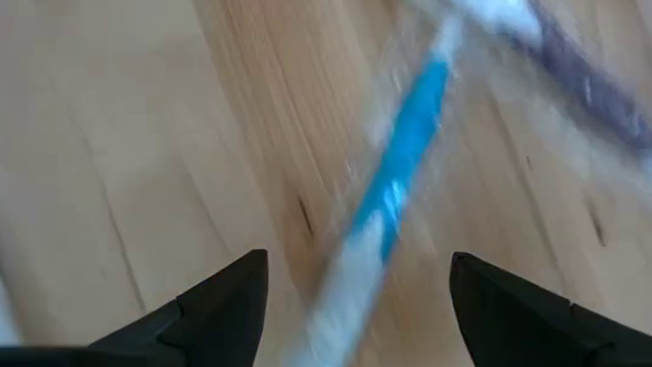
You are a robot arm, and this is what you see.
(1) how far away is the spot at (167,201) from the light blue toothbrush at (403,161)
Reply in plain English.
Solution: I'd say 0.071 m.
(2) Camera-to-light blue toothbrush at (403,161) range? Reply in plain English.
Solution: I'd estimate 0.118 m.
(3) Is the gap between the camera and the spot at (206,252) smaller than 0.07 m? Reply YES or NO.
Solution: NO
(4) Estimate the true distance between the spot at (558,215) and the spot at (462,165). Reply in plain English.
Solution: Just about 0.033 m.
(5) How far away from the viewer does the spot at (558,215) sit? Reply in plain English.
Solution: Roughly 0.121 m from the viewpoint.
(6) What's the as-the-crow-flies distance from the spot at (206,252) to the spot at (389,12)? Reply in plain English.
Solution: Around 0.092 m.
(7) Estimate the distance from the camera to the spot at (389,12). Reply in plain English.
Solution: That's 0.125 m.
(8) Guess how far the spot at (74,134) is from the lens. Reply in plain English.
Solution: Its depth is about 0.120 m.
